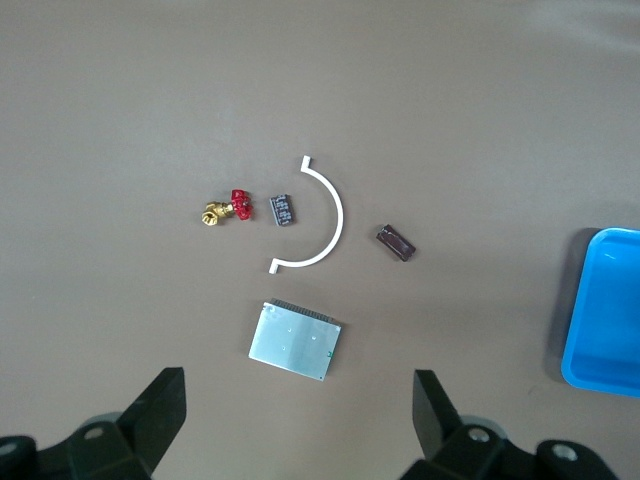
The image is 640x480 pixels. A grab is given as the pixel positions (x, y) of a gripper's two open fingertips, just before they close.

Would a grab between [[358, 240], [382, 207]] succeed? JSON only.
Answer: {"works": false, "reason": "misses"}

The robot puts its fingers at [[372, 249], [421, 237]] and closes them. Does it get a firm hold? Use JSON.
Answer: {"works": true}

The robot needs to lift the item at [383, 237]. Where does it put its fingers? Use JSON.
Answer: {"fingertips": [[385, 253], [404, 231]]}

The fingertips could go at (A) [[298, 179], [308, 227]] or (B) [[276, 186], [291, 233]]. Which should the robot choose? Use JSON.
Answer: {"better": "B", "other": "misses"}

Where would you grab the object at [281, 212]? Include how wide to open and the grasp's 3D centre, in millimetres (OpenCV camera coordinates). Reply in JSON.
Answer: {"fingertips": [[269, 213], [296, 206]], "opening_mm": 47, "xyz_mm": [-66, -56, 638]}

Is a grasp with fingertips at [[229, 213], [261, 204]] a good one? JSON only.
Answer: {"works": true}

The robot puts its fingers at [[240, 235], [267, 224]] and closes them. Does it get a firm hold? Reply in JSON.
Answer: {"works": false, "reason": "misses"}

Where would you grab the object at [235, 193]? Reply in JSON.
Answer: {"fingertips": [[229, 210], [258, 198]]}

